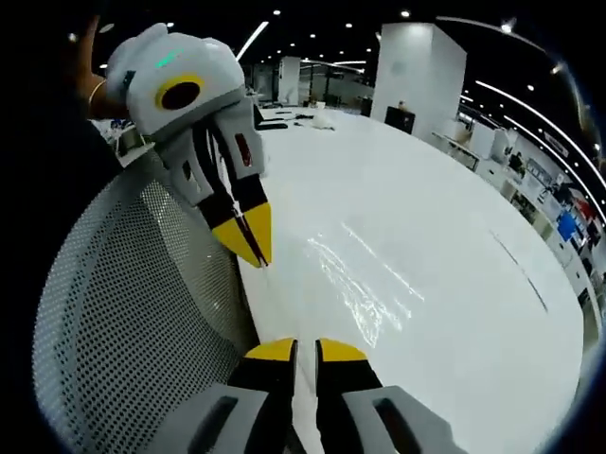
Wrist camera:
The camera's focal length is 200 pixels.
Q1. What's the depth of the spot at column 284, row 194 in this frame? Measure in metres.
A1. It's 0.372 metres away.

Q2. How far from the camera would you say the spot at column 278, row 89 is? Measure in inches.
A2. About 171.6 inches from the camera.

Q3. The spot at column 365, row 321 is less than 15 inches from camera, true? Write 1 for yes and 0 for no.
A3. 1

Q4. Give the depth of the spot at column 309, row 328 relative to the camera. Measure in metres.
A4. The spot at column 309, row 328 sits about 0.193 metres away.

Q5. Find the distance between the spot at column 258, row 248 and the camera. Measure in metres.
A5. That's 0.147 metres.

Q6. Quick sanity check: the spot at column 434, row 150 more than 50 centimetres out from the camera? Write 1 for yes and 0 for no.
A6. 1

